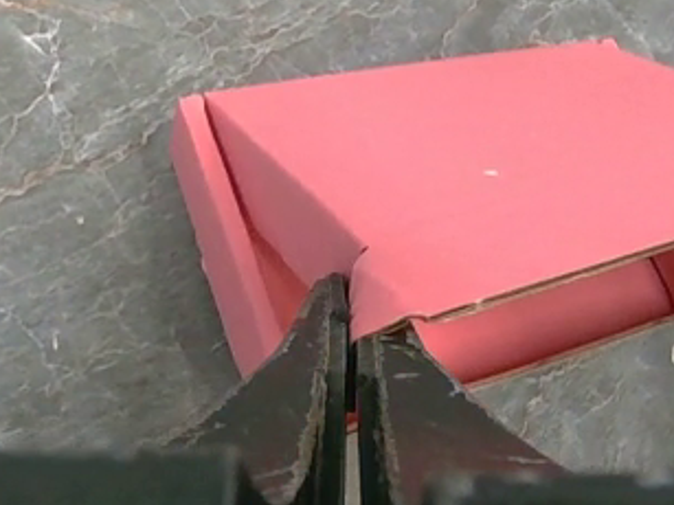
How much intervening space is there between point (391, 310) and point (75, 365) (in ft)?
0.33

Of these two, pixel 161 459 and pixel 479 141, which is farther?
pixel 479 141

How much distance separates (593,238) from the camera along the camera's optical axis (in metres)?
0.13

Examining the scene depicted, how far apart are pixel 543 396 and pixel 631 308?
0.03 m

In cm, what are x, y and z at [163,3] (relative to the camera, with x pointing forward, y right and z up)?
(22.6, -4.6, 6.6)

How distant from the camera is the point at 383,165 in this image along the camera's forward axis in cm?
16.2

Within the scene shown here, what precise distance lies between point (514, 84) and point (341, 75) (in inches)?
1.73

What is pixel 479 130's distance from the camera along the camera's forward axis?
7.04 inches

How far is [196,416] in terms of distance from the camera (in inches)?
7.85

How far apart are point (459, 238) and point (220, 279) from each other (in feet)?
0.23

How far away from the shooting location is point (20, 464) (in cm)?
3.6

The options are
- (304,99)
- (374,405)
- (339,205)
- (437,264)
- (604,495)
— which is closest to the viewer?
(604,495)

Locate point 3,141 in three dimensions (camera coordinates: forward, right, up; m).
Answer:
(0.202, -0.078, 0.026)

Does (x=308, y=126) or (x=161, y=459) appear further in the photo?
(x=308, y=126)

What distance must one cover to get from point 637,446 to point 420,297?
0.14 m

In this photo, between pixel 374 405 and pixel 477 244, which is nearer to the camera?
pixel 374 405

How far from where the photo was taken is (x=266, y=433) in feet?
0.29

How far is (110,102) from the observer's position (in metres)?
0.21

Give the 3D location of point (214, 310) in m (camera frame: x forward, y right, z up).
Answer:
(0.207, -0.029, -0.014)

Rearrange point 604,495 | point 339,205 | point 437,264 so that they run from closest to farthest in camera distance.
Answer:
point 604,495, point 437,264, point 339,205

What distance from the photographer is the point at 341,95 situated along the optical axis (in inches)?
7.97

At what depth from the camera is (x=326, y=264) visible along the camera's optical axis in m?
0.15

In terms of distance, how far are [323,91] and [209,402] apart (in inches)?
3.06
